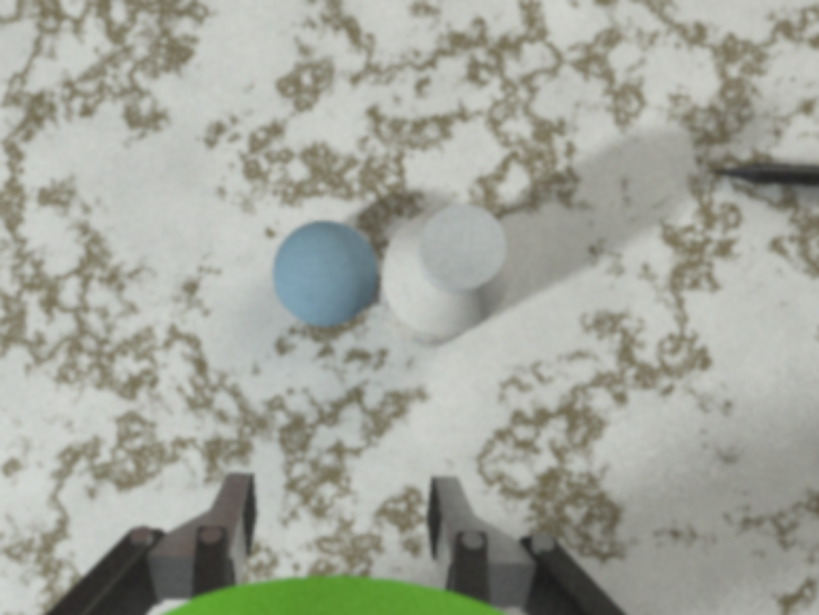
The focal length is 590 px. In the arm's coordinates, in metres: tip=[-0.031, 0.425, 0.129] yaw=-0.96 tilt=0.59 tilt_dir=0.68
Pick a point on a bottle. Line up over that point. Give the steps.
Bottle: pixel (448, 266)
Going straight down, the gripper lands at: (356, 435)
Offset right in the picture ~ 0.034 m
Offset up in the picture ~ 0.071 m
Picture right, in the arm's axes = (cos(yaw), sin(yaw)) = (cos(-0.96), sin(-0.96)) = (0.574, -0.819)
Picture up, in the arm's axes = (-sin(yaw), cos(yaw)) = (0.819, 0.574)
Move = offset right * picture right + offset up * picture up = 0.034 * (0.574, -0.819) + 0.071 * (0.819, 0.574) = (0.078, 0.013) m
Target = tip + move = (-0.031, 0.425) + (0.078, 0.013) = (0.047, 0.438) m
Length of the move = sqrt(0.078**2 + 0.013**2) = 0.079 m
Lined up to begin with (within 0.02 m)? 0.079 >= 0.02, so no
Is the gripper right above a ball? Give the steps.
Ball: pixel (325, 272)
Going straight down, the gripper lands at: (356, 435)
Offset right in the picture ~ -0.016 m
Offset up in the picture ~ 0.084 m
Picture right, in the arm's axes = (cos(yaw), sin(yaw)) = (cos(-0.96), sin(-0.96)) = (0.574, -0.819)
Picture up, in the arm's axes = (-sin(yaw), cos(yaw)) = (0.819, 0.574)
Move = offset right * picture right + offset up * picture up = -0.016 * (0.574, -0.819) + 0.084 * (0.819, 0.574) = (0.060, 0.061) m
Target = tip + move = (-0.031, 0.425) + (0.060, 0.061) = (0.029, 0.486) m
Length of the move = sqrt(0.060**2 + 0.061**2) = 0.086 m
Lined up (within 0.02 m)? 0.086 >= 0.02, so no
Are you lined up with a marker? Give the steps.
Marker: pixel (817, 174)
Going straight down, the gripper lands at: (356, 435)
Offset right in the picture ~ 0.251 m
Offset up in the picture ~ 0.150 m
Picture right, in the arm's axes = (cos(yaw), sin(yaw)) = (cos(-0.96), sin(-0.96)) = (0.574, -0.819)
Picture up, in the arm's axes = (-sin(yaw), cos(yaw)) = (0.819, 0.574)
Move = offset right * picture right + offset up * picture up = 0.251 * (0.574, -0.819) + 0.150 * (0.819, 0.574) = (0.267, -0.119) m
Target = tip + move = (-0.031, 0.425) + (0.267, -0.119) = (0.236, 0.306) m
Length of the move = sqrt(0.267**2 + (-0.119)**2) = 0.292 m
Lined up (within 0.02 m)? 0.292 >= 0.02, so no
